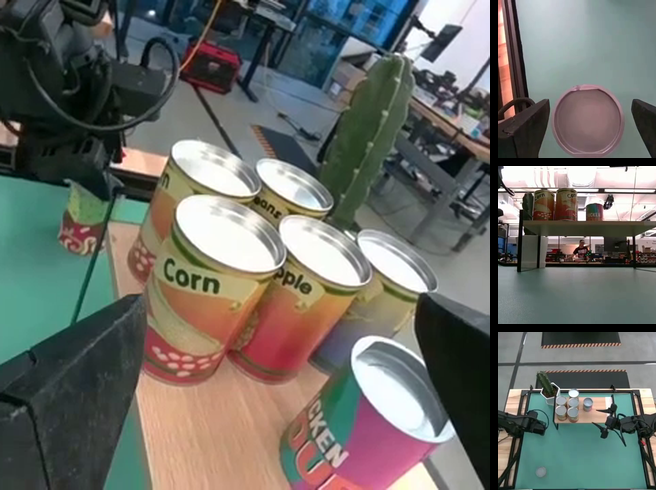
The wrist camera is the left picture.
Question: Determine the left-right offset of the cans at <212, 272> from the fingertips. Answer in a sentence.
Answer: For the fingers to line up with the cans at <212, 272>, the hand should shift 3.0 cm left.

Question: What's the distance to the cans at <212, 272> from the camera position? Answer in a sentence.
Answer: Judging by eye, the cans at <212, 272> are 22.8 cm from the camera.

